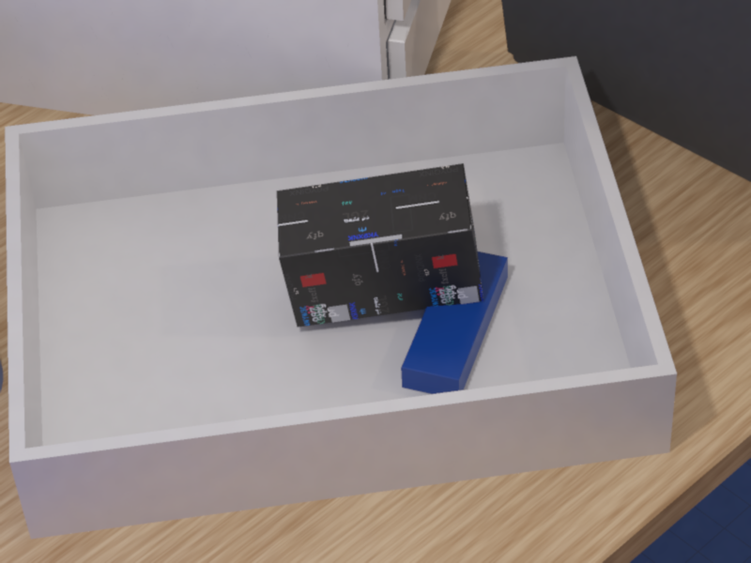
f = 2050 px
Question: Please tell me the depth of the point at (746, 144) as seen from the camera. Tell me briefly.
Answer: Relative to the camera, the point at (746, 144) sits at a depth of 142cm.

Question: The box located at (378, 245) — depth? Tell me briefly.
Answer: The distance from the camera to the box located at (378, 245) is 130cm.

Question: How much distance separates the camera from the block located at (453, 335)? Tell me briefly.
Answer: The camera sees the block located at (453, 335) at a depth of 133cm.

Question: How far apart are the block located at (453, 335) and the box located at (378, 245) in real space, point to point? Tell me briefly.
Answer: The estimated distance from the box located at (378, 245) to the block located at (453, 335) is 8cm.

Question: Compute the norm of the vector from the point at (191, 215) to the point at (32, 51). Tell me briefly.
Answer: distance from the point at (191, 215) to the point at (32, 51) is roughly 18cm

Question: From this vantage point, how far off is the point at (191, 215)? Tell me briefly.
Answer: From the lens, the point at (191, 215) is about 145cm away.

